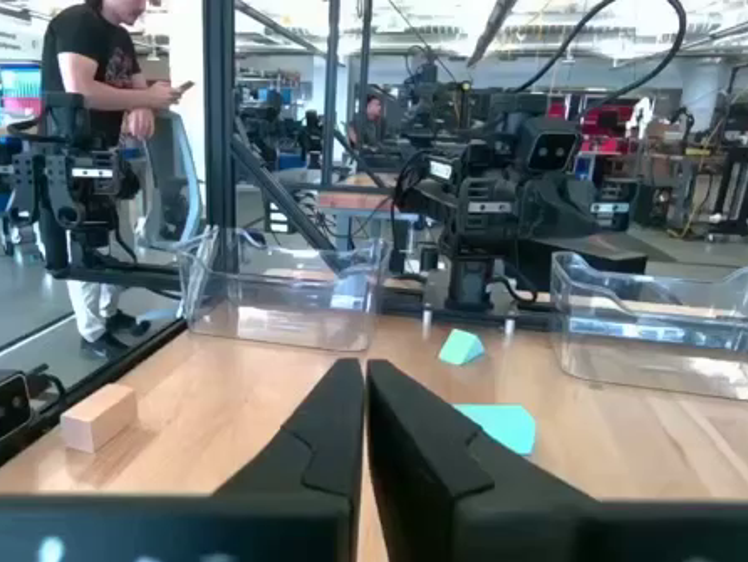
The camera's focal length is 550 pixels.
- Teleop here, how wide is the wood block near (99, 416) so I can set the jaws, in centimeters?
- 3.8 centimeters
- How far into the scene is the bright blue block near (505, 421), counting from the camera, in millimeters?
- 454 millimeters
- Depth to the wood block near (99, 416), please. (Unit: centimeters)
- 44.7 centimeters
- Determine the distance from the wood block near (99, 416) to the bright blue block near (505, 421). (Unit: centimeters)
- 33.7 centimeters
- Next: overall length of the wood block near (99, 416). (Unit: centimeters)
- 6.8 centimeters
